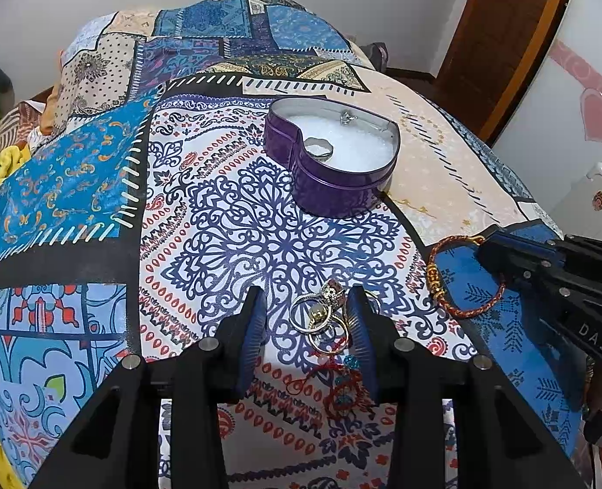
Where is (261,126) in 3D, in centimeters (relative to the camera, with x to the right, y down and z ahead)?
(-3.3, -9.7, 20.3)

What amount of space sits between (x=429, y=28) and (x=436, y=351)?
2.170 metres

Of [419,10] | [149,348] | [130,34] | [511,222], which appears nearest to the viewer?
[149,348]

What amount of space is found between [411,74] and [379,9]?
2.197 ft

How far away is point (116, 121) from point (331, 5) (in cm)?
154.2

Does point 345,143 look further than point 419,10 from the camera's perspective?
No

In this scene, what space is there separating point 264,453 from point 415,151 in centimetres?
25.5

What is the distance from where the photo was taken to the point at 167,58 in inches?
15.17

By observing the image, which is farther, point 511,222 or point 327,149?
point 511,222

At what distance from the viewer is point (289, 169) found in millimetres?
175

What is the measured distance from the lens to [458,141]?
0.254m

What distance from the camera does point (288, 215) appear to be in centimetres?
15.7

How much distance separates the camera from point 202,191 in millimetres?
153

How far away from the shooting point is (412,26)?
1.261 metres

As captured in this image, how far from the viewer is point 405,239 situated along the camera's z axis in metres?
0.150

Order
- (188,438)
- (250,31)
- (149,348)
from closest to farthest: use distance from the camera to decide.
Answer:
(188,438) < (149,348) < (250,31)

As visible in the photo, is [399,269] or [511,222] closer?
[399,269]

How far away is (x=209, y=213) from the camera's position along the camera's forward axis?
5.75 inches

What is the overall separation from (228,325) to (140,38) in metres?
0.657

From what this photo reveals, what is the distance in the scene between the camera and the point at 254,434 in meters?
0.089

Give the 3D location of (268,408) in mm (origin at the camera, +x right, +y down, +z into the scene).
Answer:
(-14, 69, 96)

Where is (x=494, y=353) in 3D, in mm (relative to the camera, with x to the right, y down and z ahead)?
(96, 57, 100)

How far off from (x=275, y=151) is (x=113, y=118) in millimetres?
183
